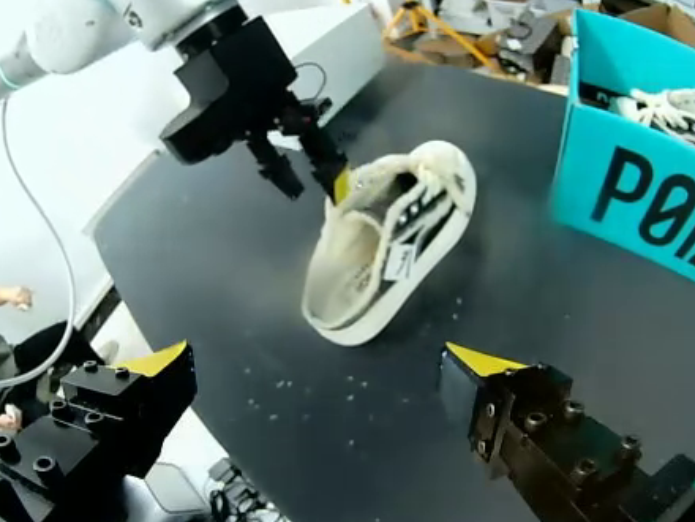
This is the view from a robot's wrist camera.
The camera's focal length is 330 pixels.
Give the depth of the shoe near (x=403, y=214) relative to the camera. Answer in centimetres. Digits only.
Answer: 27.8
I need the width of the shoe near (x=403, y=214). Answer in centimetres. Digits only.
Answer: 11.0
